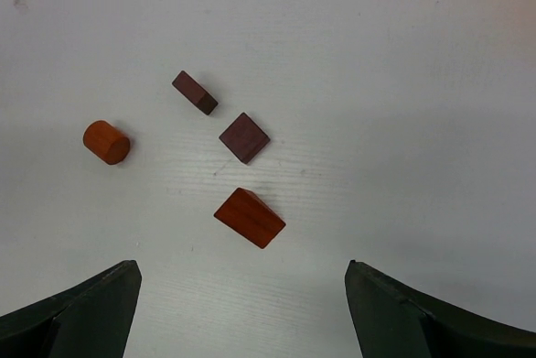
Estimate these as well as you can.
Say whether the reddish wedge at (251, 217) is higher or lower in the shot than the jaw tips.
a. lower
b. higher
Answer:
b
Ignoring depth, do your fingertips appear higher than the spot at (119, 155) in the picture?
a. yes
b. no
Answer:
b
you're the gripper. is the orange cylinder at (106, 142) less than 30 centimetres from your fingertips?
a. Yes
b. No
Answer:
a
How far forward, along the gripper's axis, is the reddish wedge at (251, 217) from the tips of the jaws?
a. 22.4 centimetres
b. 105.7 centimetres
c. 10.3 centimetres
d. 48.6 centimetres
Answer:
c
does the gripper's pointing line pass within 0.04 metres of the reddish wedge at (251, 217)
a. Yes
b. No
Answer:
b
